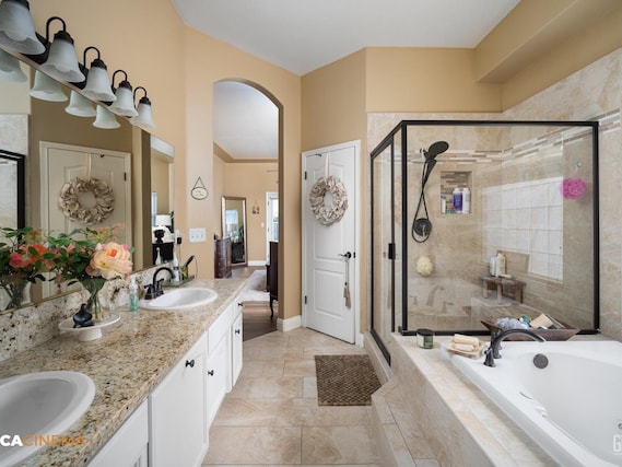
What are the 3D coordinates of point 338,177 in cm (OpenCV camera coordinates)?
(29, -60, 316)

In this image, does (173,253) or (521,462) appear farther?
(173,253)

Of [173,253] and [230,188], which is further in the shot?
[230,188]

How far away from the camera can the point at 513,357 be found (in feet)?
4.83

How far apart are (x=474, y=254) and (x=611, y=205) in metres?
0.94

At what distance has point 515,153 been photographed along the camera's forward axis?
2437 mm

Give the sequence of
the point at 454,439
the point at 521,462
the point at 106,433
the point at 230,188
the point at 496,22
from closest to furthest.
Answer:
the point at 106,433, the point at 521,462, the point at 454,439, the point at 496,22, the point at 230,188

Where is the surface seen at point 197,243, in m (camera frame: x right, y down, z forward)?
(-1.06, 0.09, 2.71)

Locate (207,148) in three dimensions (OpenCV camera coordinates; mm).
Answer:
(-996, -818, 2795)

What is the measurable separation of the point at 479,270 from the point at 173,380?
8.20ft

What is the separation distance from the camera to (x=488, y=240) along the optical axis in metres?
2.60

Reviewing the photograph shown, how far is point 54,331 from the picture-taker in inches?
46.5

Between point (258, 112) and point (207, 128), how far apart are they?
1990 millimetres

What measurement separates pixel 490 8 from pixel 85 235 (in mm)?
3267

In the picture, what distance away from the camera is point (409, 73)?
2.98m

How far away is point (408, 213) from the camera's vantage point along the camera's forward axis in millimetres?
2218

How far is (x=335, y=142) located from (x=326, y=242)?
3.62 ft

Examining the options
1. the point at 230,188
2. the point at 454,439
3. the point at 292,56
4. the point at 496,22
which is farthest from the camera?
the point at 230,188

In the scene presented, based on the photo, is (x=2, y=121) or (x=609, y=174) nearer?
(x=2, y=121)

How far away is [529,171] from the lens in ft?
7.89

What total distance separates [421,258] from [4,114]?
8.11 feet

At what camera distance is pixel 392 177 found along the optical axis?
7.86 ft

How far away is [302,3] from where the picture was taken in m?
2.38
